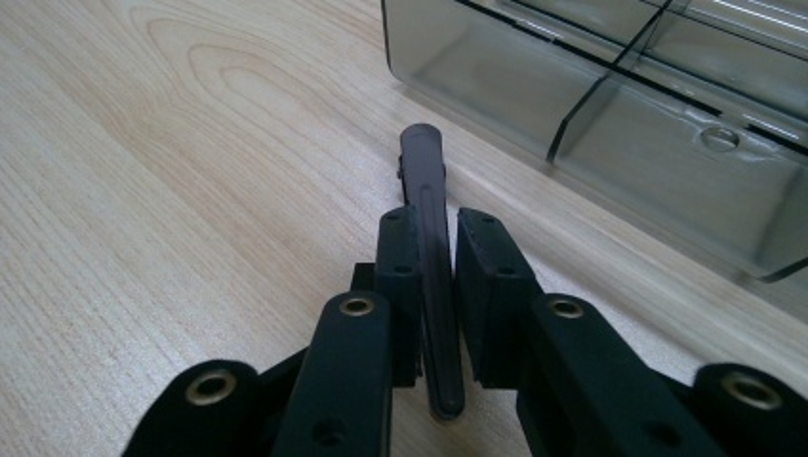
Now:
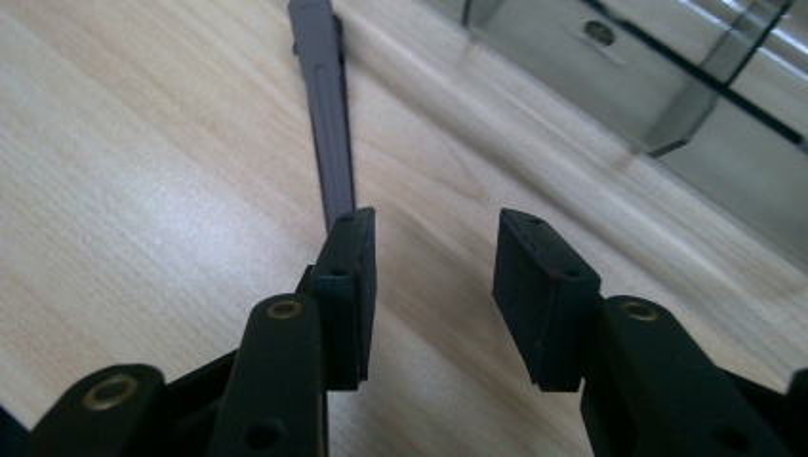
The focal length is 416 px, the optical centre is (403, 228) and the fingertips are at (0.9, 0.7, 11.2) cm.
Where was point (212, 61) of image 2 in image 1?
[296, 183]
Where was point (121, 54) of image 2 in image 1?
[206, 172]
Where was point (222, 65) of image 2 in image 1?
[305, 186]
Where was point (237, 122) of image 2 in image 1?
[311, 237]
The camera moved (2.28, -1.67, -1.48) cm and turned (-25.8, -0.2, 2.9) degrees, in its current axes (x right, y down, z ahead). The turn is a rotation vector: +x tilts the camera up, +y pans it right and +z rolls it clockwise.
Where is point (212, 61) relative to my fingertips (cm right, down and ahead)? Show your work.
Same point in image 1: (296, 183)
Lens distortion: small
With the camera's turn undone = (296, 183) rotated by (25.8, 0.2, -2.9) degrees = (272, -24)
Shift in y = -24 - 61 = -85 px
Pixels from centre = -24 - 228 = -252 px
Depth = (focal length · move down - pixels from centre · move ahead) / shift = (416 · (-1.67) - (-252) · (-1.48)) / (-85) = (-694.72 - 372.96) / (-85) = -1067.68 / (-85) = 12.6 cm
Right of the camera = (x - centre x) · depth / focal length = (212 - 403) · 12.6 / 416 = -5.8 cm
Down from the camera = (y - centre y) · depth / focal length = (61 - 228) · 12.6 / 416 = -5.1 cm
Offset = (right, down, depth) - fingertips = (-5.8, -5.1, 12.6) - (0.9, 0.7, 11.2) = (-6.7, -5.8, 1.4) cm
Between the fingers? no
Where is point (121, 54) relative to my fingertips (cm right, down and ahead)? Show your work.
Same point in image 1: (206, 172)
Lens distortion: small
With the camera's turn undone = (206, 172) rotated by (25.8, 0.2, -2.9) degrees = (164, -33)
Shift in y = -33 - 54 = -87 px
Pixels from centre = -33 - 228 = -261 px
Depth = (focal length · move down - pixels from centre · move ahead) / shift = (416 · (-1.67) - (-261) · (-1.48)) / (-87) = (-694.72 - 386.28) / (-87) = -1081 / (-87) = 12.4 cm
Right of the camera = (x - centre x) · depth / focal length = (121 - 403) · 12.4 / 416 = -8.4 cm
Down from the camera = (y - centre y) · depth / focal length = (54 - 228) · 12.4 / 416 = -5.2 cm
Offset = (right, down, depth) - fingertips = (-8.4, -5.2, 12.4) - (0.9, 0.7, 11.2) = (-9.3, -5.9, 1.2) cm
Between the fingers? no
